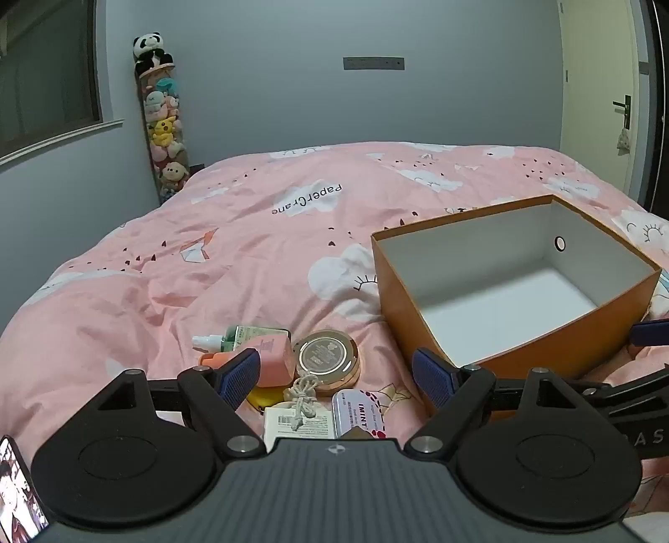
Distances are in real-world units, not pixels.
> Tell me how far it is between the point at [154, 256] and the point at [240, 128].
I get 1792 mm.
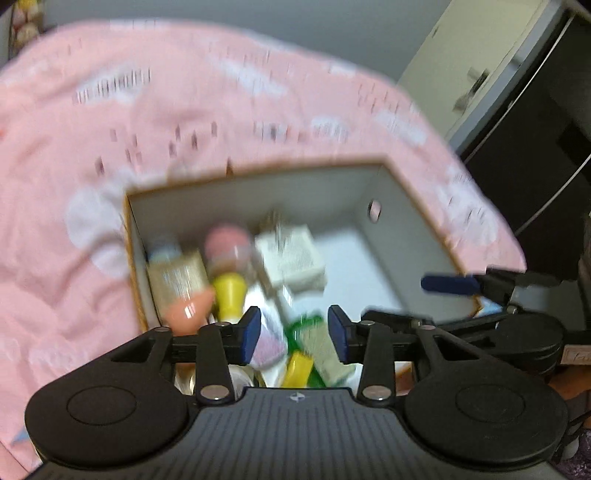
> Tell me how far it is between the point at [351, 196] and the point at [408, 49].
I get 2564 mm.
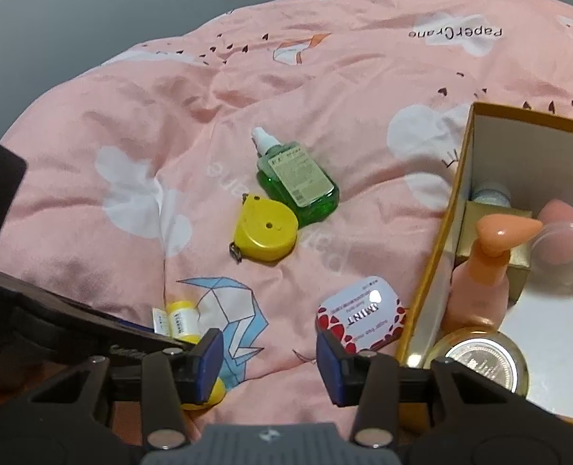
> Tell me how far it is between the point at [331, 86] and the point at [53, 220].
I get 320 mm.
